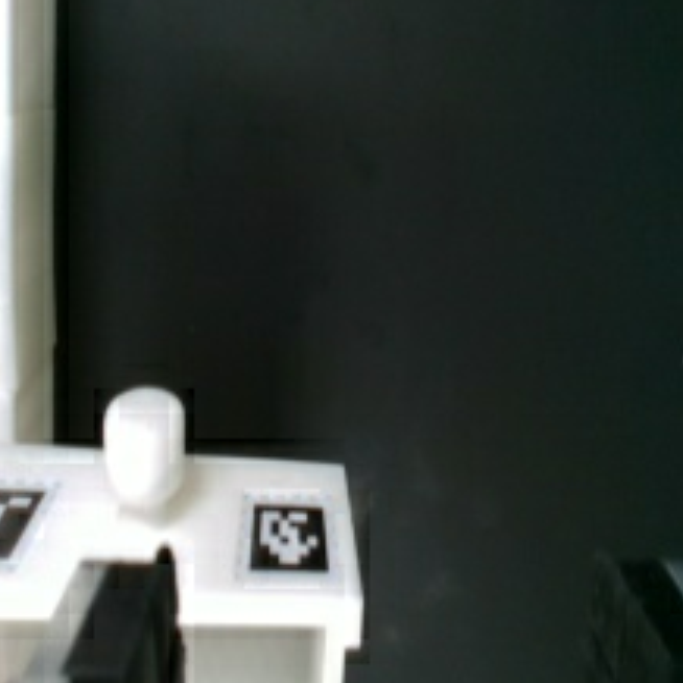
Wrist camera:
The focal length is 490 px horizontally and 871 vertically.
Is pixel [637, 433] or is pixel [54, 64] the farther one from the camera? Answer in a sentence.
My answer is pixel [637, 433].
